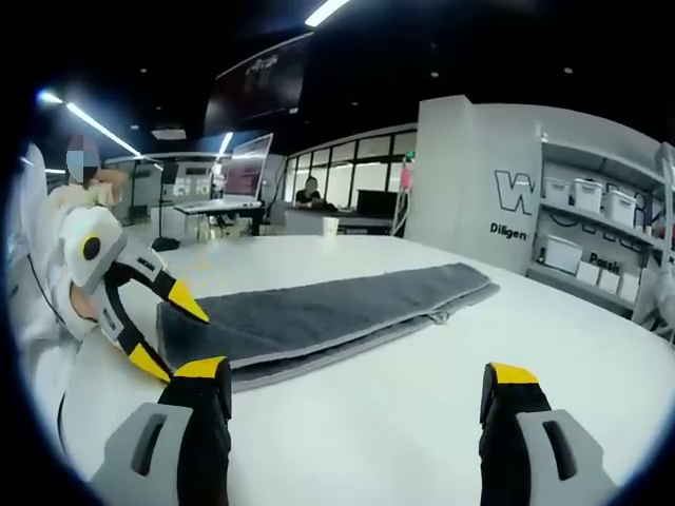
**Are the camera and pixel column 424, row 414 separated by more than 27 cm?**
No

**Quick one: depth of pixel column 481, row 234? Use a full sentence.**
Measured from the camera, pixel column 481, row 234 is 229.6 cm away.

**What's the camera's distance to pixel column 378, row 394? Use a full sentence.**
From the lens, pixel column 378, row 394 is about 17.6 cm away.

